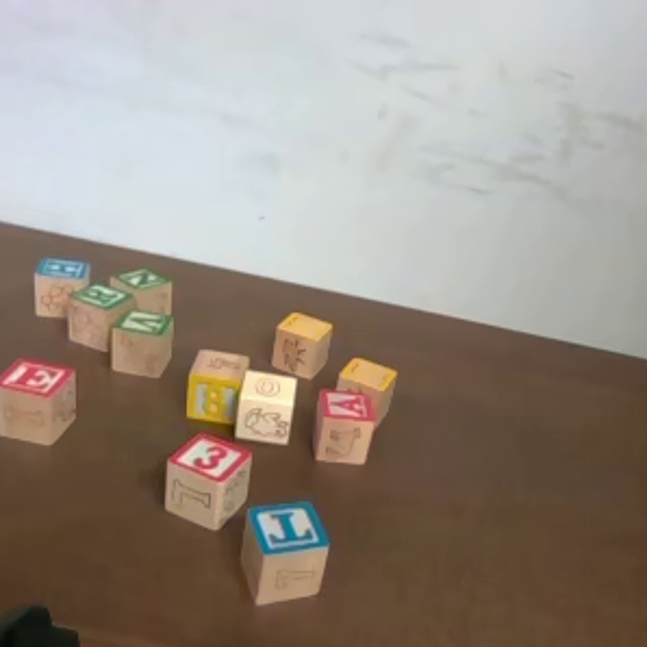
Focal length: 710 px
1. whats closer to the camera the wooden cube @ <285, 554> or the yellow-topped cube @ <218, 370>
the wooden cube
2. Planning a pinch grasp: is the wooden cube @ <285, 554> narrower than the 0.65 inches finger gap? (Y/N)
N
